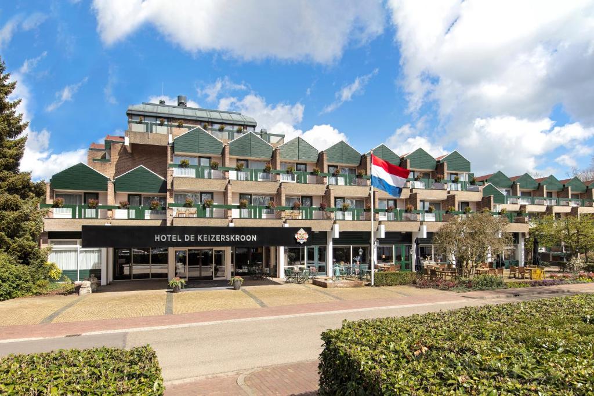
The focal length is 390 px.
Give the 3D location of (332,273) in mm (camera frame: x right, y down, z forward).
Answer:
(2700, 5801, 29766)

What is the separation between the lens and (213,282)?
2528cm

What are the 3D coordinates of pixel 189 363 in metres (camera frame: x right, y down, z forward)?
(-2.70, 4.19, 9.77)

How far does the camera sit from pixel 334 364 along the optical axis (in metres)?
5.90

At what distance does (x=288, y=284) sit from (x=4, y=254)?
51.3 feet

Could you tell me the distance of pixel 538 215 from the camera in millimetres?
40438

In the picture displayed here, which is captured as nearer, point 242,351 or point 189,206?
point 242,351

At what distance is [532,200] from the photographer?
4075 cm

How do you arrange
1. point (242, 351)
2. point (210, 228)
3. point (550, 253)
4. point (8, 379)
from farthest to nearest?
point (550, 253) > point (210, 228) > point (242, 351) > point (8, 379)

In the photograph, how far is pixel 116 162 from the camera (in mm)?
30469

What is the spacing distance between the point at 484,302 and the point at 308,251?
14086 mm

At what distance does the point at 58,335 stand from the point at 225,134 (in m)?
24.0

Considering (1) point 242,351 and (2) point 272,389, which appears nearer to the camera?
(2) point 272,389

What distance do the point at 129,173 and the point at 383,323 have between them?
24799mm

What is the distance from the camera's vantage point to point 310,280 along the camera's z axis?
1053 inches

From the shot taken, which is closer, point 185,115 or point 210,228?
point 210,228

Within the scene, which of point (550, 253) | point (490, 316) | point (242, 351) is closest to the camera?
point (490, 316)

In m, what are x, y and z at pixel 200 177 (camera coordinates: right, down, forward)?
(-6.92, -1.50, 27.88)

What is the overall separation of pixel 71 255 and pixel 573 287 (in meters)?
32.0

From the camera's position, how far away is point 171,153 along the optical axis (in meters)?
28.6

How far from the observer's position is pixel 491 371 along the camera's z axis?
4480mm

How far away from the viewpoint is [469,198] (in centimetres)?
3491

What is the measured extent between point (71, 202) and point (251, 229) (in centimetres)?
1316
